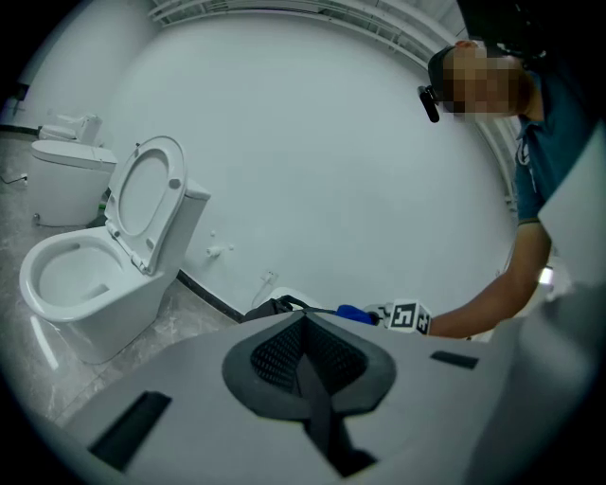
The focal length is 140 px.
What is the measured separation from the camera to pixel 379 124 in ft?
2.307

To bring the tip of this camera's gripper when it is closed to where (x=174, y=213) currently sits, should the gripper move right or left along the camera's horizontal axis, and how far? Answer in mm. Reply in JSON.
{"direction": "left", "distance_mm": 389}

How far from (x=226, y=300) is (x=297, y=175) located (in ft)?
3.029

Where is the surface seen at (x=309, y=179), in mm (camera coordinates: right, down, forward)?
(33, -351, 757)

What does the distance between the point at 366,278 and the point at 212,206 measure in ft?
3.467

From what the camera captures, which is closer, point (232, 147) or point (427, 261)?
point (232, 147)

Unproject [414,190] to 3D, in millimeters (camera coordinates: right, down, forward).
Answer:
(725, -338, 768)

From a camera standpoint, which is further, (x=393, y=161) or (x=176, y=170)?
(x=393, y=161)

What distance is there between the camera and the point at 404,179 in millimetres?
758

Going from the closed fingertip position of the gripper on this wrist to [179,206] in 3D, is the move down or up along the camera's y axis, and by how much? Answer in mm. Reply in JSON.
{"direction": "up", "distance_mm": 162}

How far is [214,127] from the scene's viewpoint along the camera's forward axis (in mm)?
695

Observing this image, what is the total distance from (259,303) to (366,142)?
1216 mm

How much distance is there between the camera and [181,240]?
17.25 inches

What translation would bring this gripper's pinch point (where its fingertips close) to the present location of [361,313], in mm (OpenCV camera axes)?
(143, 131, 226)

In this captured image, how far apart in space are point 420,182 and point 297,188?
32.49 inches

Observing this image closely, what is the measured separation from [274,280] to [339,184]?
2.246 ft

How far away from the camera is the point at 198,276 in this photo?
84.5 cm

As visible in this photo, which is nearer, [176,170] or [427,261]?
[176,170]

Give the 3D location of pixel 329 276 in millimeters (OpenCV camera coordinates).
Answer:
(155, 202, 839)

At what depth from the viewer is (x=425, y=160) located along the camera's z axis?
28.92 inches

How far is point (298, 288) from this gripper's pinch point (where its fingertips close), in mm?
775

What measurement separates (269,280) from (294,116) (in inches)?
39.93

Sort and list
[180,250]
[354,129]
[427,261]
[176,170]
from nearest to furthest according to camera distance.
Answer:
[176,170]
[180,250]
[354,129]
[427,261]

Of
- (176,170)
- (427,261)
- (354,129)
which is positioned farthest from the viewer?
(427,261)

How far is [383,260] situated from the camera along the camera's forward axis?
83.0 centimetres

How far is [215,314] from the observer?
33.31 inches

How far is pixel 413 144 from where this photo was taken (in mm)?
719
